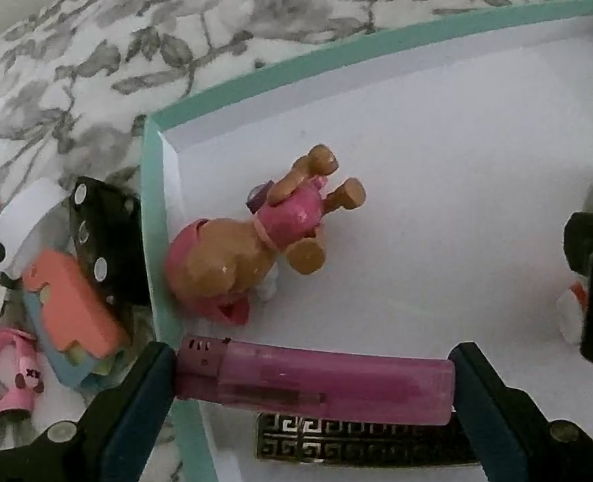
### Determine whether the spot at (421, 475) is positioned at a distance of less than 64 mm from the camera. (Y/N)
N

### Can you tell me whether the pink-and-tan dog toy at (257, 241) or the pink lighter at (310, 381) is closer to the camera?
the pink lighter

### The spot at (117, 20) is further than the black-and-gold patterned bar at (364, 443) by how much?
166 mm

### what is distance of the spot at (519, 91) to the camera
184 mm

